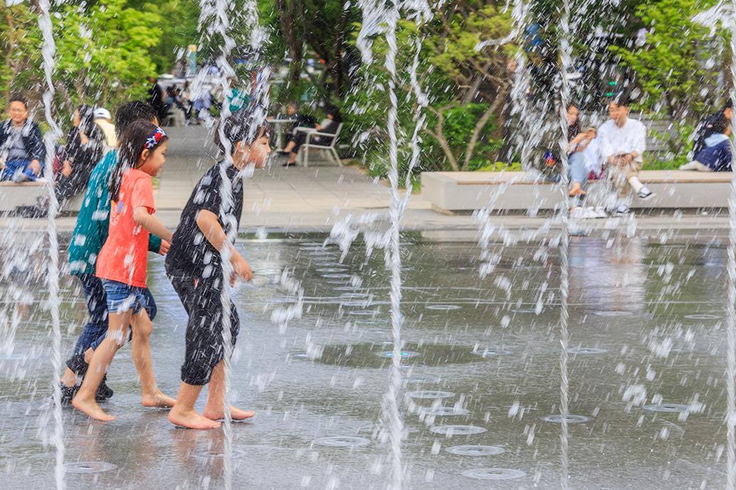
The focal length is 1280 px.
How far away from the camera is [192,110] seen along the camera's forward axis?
5320 cm

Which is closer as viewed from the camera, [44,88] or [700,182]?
[700,182]

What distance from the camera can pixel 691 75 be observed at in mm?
20708

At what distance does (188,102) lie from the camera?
181 feet

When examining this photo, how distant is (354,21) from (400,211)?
15.3m

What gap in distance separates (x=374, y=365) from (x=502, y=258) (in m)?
5.35

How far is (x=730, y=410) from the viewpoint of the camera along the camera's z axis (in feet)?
21.8

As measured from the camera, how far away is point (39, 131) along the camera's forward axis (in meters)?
16.7

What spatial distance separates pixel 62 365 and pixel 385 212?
9.72 meters

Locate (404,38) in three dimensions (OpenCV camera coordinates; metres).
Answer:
(0.61, -3.51, 21.68)

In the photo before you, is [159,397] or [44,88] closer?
[159,397]

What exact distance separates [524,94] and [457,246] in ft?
25.9

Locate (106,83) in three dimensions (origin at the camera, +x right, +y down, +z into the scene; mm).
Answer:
(-4463, -2760, 21728)

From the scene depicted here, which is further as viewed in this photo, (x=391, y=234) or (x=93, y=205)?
(x=391, y=234)

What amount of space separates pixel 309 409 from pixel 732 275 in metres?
2.34

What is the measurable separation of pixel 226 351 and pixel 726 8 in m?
16.9

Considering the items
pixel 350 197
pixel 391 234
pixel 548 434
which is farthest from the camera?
pixel 350 197

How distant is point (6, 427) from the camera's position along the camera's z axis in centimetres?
638

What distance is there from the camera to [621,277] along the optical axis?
1160 centimetres

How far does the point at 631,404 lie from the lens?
22.5 ft

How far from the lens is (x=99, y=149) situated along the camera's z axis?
12.5 metres

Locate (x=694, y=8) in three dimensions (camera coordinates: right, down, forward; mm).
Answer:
(5175, -3753, 20310)

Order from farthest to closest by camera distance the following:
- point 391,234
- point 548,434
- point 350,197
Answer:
point 350,197 > point 391,234 > point 548,434
